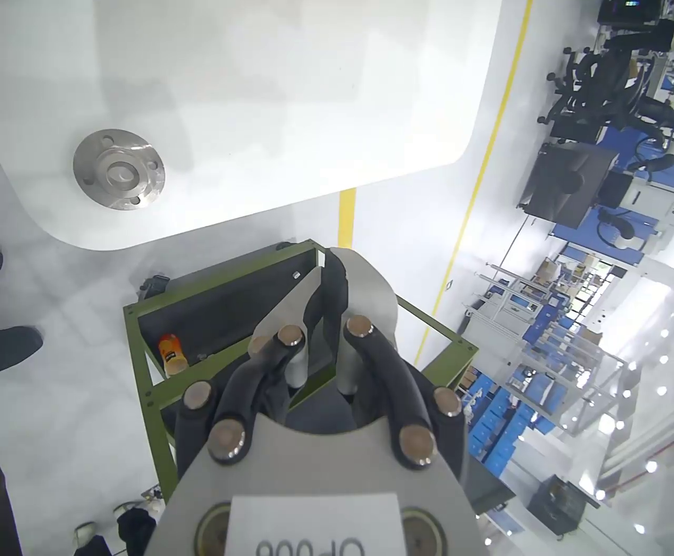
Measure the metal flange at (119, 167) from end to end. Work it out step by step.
Physical span ≈ 5.8 cm
Edges: (98, 203), (139, 137)
Span in pixels = √((139 - 98)² + (203 - 137)²) = 78 px
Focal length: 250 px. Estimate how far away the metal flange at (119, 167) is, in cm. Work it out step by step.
Distance from the camera = focal length × physical span / span in pixels = 250 × 5.8 / 78 = 18.6 cm
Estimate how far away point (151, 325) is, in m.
0.75
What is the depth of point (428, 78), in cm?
33.2
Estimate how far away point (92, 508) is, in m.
1.11
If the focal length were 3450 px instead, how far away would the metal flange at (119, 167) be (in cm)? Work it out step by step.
Distance from the camera = focal length × physical span / span in pixels = 3450 × 5.8 / 78 = 256.5 cm
